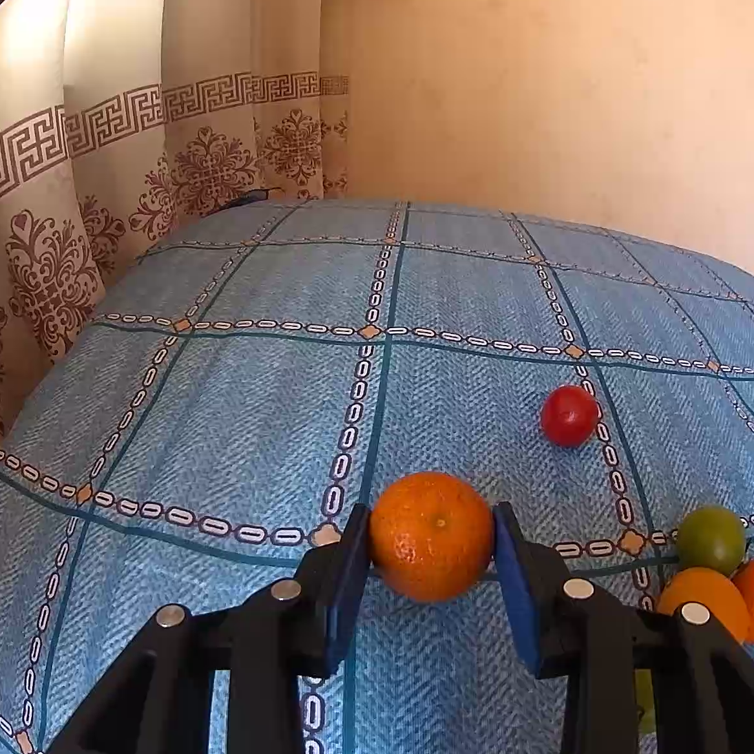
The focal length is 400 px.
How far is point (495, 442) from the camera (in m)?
0.184
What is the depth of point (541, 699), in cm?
10.7
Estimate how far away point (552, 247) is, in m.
0.360
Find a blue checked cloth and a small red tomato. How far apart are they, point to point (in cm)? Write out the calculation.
Blue checked cloth: at (283, 360), depth ≈ 20.5 cm
Small red tomato: at (570, 409), depth ≈ 17.6 cm
Gap in the image plane ≈ 14.8 cm
Depth gap = 20.5 − 17.6 = 2.9 cm
Distance = √(gap in the image plane² + depth gap²) = √(14.8² + 2.9²) = 15.1 cm
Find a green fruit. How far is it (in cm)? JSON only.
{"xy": [711, 535], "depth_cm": 12.8}
